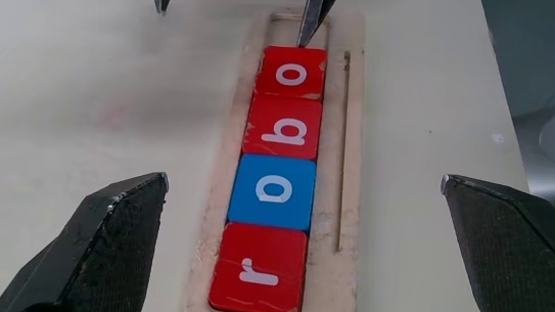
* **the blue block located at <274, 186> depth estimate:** 0.158m
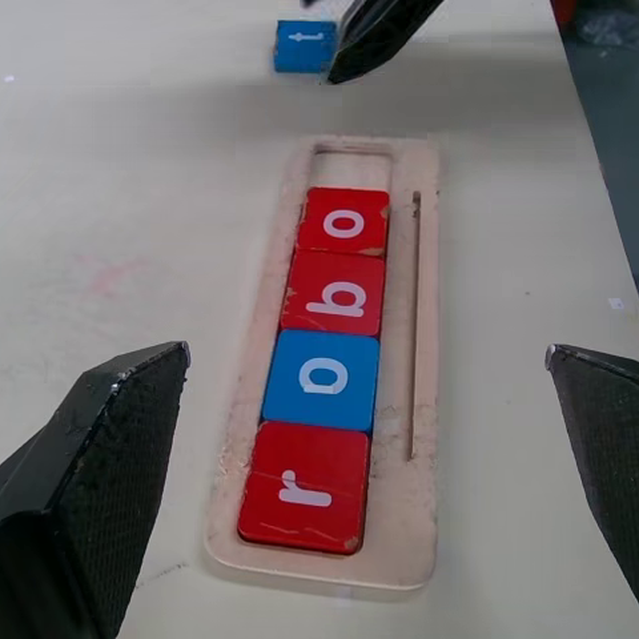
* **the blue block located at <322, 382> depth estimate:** 0.152m
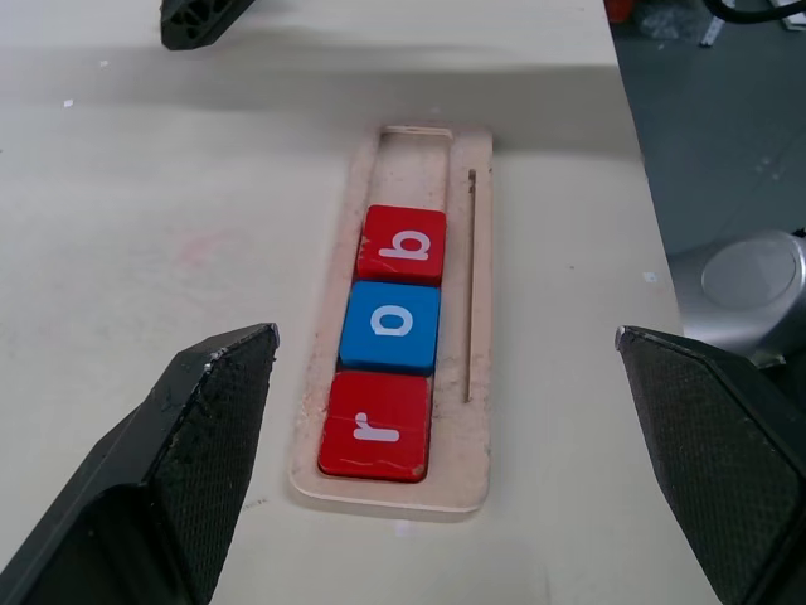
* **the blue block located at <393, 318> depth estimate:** 0.168m
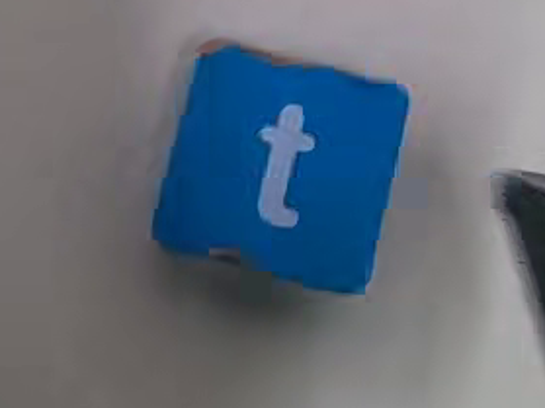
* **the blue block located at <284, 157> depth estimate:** 0.104m
